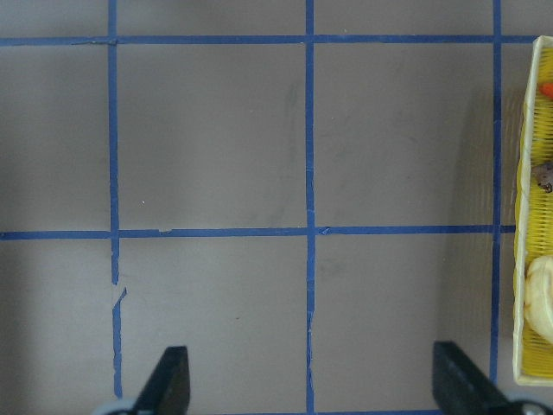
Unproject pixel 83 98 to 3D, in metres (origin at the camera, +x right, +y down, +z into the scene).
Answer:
(-0.237, -0.134, 0.489)

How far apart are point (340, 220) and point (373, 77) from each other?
18.1 cm

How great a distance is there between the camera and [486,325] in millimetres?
511

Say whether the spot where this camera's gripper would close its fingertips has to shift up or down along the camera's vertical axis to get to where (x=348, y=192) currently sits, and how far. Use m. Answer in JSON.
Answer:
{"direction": "up", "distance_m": 0.079}

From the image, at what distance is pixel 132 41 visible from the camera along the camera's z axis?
48.7cm

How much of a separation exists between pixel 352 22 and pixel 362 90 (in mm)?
84

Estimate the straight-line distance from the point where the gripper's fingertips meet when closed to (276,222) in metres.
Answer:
0.34

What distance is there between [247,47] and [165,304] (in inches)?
13.12

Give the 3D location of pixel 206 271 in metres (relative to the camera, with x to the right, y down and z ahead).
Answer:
(-0.088, 0.078, 0.501)

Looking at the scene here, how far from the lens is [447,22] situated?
49.4cm

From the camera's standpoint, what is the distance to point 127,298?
50.1cm

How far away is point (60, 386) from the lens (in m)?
0.50

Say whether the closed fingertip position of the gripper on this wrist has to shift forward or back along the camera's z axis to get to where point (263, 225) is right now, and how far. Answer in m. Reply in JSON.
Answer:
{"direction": "forward", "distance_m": 0.340}

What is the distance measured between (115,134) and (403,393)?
1.600 feet

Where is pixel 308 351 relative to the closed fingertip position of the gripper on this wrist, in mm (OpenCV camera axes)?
(26, 122, 347)

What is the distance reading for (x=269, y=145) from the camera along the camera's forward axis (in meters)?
0.50

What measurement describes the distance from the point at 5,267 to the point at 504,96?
0.66 m

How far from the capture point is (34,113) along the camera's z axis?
489 mm

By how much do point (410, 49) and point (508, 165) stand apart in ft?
0.62

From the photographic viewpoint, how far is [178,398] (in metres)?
0.13

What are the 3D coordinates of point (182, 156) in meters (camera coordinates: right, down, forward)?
(-0.117, -0.064, 0.495)

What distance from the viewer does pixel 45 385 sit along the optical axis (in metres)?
0.50
